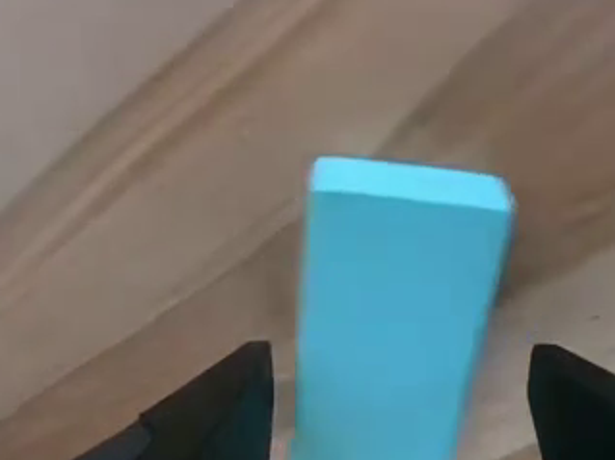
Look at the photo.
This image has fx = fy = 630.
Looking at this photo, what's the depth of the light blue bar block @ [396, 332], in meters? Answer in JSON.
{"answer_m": 0.099}

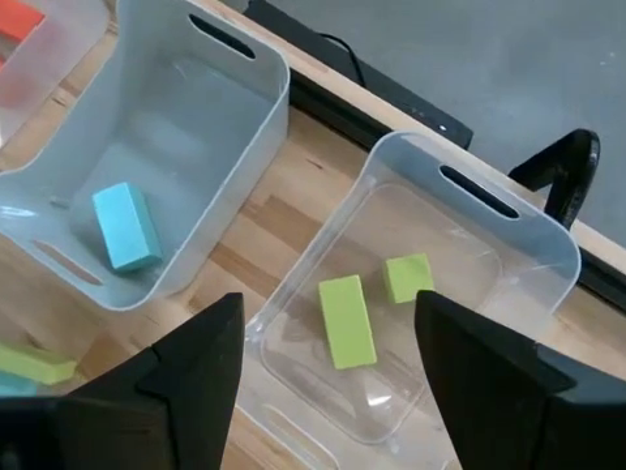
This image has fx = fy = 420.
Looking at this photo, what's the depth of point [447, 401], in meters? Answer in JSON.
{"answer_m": 0.089}

